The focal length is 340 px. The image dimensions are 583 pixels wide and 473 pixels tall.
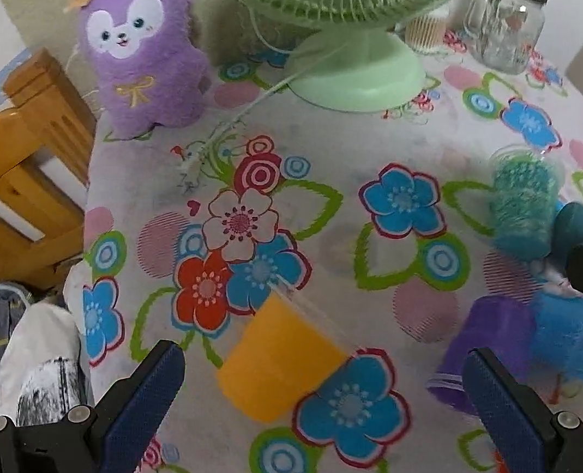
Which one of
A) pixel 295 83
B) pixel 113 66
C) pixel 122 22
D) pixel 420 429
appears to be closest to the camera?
pixel 420 429

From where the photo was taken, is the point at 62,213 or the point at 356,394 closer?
the point at 356,394

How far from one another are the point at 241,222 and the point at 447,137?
23.0 centimetres

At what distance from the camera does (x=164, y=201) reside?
12.68 inches

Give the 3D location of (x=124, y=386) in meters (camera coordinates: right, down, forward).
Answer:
(-0.051, 0.044, 0.084)

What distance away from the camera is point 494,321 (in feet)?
0.605

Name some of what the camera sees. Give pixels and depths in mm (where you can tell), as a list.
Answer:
- flowered tablecloth (372, 249): 273 mm
- orange cup (282, 361): 189 mm
- purple cup (498, 326): 180 mm
- glass jar (509, 26)
- blue cup (574, 339): 163 mm
- purple plush toy (143, 42): 275 mm

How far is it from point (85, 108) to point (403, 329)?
1.560ft

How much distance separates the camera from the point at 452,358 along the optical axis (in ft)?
0.606

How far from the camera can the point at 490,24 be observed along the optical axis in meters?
0.321

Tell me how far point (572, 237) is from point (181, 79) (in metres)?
0.410

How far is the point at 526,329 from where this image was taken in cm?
17.7

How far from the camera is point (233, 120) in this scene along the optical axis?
0.358 m

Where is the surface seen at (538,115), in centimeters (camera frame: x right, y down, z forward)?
(31.2, -16.1, 32.5)

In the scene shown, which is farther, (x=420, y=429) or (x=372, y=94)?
(x=372, y=94)

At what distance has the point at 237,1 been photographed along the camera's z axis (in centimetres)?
34.7

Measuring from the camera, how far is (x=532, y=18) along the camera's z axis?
0.903 feet

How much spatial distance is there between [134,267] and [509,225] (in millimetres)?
330
